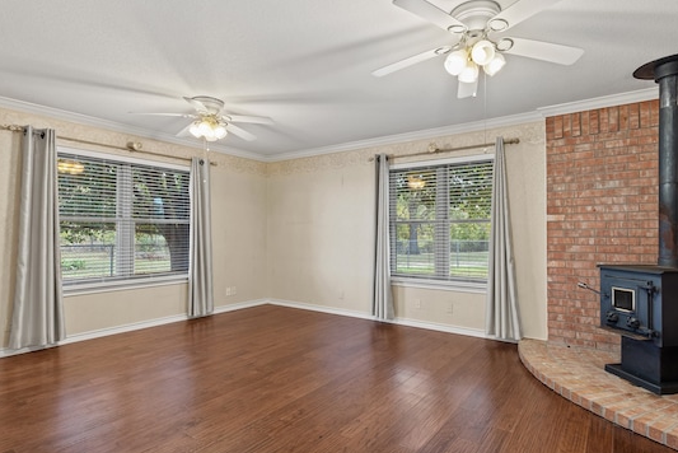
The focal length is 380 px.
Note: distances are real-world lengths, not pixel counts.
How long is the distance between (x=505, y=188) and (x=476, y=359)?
6.33ft

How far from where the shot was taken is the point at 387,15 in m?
2.39

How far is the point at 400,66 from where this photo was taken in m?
2.46

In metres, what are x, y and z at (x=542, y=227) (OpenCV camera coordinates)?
(2.28, 0.01, 4.16)

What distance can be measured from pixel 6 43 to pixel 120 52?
0.73 metres

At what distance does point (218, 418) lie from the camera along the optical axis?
2630 mm

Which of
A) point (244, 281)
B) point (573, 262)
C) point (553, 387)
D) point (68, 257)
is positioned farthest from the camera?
point (244, 281)

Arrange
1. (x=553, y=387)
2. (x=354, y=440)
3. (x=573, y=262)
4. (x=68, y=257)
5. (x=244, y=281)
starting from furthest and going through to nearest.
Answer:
(x=244, y=281) > (x=68, y=257) > (x=573, y=262) > (x=553, y=387) > (x=354, y=440)

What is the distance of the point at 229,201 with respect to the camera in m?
6.26

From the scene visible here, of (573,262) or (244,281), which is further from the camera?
(244,281)

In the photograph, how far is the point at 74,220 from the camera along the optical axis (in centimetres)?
465

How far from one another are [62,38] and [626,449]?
176 inches

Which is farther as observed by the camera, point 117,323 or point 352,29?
point 117,323

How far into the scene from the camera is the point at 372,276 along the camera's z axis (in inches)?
215

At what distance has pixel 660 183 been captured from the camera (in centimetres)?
300

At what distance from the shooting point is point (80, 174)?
474cm

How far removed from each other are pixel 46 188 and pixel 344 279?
378 cm

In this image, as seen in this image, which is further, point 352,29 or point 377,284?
point 377,284

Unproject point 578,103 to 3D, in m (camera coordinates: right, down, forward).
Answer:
(2.46, -1.26, 3.86)

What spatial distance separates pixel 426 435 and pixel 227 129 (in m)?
3.59

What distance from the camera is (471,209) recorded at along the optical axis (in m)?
4.75

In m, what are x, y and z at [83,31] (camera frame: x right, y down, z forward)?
(-1.67, -1.28, 2.66)

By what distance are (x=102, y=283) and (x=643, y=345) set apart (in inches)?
221
